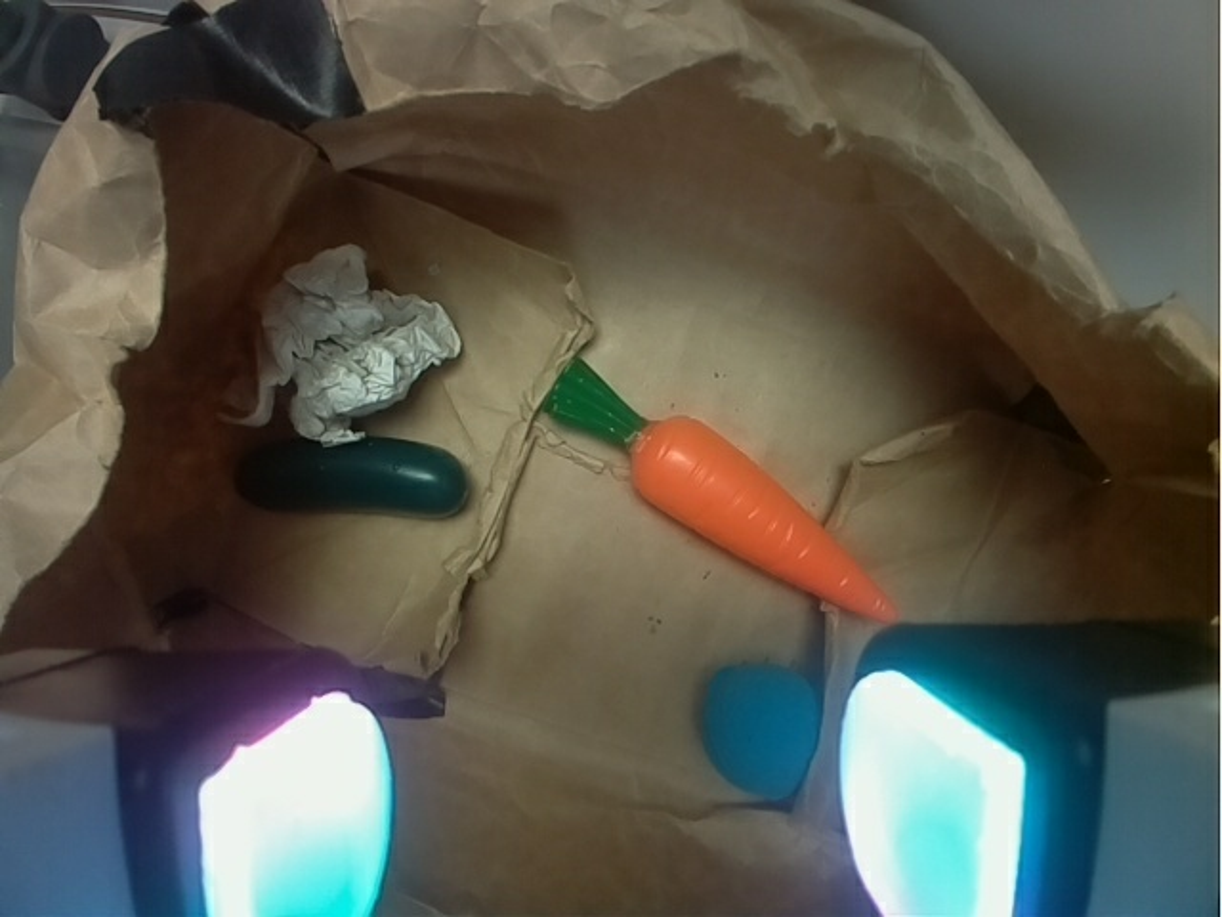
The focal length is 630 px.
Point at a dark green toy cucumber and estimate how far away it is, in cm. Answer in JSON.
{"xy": [354, 480], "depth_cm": 18.4}
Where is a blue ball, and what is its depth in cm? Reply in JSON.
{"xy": [762, 730], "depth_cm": 18.2}
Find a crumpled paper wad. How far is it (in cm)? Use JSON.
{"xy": [354, 352], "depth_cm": 18.0}
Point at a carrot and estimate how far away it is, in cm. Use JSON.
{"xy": [736, 505], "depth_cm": 18.2}
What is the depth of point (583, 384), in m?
0.193
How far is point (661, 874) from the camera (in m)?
0.196
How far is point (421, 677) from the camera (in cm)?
19.8
